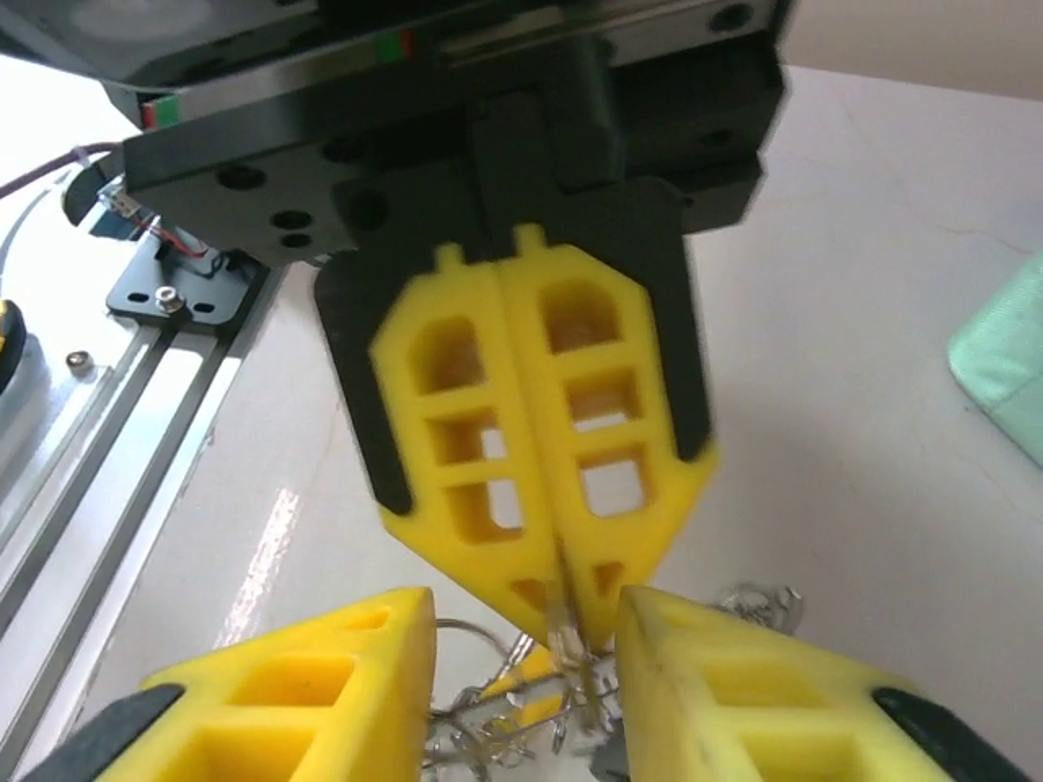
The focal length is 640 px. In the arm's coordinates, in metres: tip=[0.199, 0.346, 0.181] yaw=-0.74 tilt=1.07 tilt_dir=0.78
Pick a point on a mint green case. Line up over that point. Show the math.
Mint green case: at (998, 351)
Spot straight below the gripper: (527, 620)
Offset right in the image ≈ 0.248 m
Offset up in the image ≈ 0.169 m
Image right, in the arm's axes = (cos(yaw), sin(yaw)) = (cos(-0.74), sin(-0.74)) = (0.738, -0.674)
Image up, in the arm's axes = (-sin(yaw), cos(yaw)) = (0.674, 0.738)
Move = offset right * image right + offset up * image up = 0.248 * (0.738, -0.674) + 0.169 * (0.674, 0.738) = (0.297, -0.042) m
Target = tip + move = (0.199, 0.346) + (0.297, -0.042) = (0.496, 0.304) m
Length of the move = sqrt(0.297^2 + (-0.042)^2) = 0.300 m
Lined up before the move (within 0.02 m)? 0.300 >= 0.02, so no
